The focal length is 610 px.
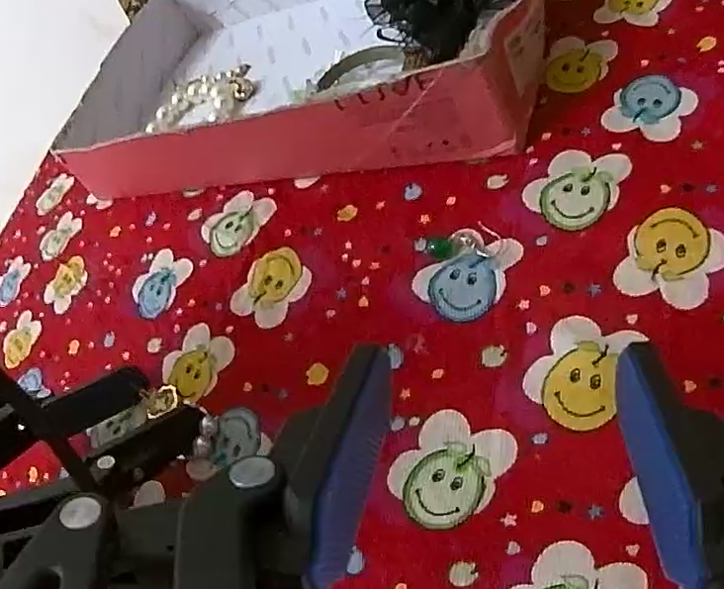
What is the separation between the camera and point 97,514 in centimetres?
7.9

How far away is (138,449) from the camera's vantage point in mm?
211

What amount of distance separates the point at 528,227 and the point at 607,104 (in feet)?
0.22

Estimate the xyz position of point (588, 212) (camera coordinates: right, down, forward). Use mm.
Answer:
(81, -29, 205)

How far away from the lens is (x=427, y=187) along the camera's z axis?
0.25 m

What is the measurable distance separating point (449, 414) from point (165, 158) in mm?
194

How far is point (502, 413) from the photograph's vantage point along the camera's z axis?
7.36 inches

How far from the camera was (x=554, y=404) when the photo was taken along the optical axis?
18.0 cm

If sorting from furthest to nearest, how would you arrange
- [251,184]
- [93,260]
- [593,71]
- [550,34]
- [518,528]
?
[93,260], [251,184], [550,34], [593,71], [518,528]

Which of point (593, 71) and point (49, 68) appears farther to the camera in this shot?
point (49, 68)

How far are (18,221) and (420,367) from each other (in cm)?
35.9

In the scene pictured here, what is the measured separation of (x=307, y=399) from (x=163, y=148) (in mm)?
147

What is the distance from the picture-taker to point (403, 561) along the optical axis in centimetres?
17.6

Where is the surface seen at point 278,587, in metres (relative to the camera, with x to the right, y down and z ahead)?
(-0.013, 0.039, 0.074)

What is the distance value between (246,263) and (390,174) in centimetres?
7.7

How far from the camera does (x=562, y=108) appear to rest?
0.778ft

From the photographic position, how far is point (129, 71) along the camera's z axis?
15.08 inches

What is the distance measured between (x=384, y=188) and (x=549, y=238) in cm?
7.9

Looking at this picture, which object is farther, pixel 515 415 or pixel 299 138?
pixel 299 138

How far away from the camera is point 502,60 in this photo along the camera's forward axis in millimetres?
209

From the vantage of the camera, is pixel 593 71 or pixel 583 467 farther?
pixel 593 71

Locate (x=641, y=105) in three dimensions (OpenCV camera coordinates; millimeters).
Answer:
(112, -76, 219)

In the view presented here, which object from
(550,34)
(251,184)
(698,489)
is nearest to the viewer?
(698,489)
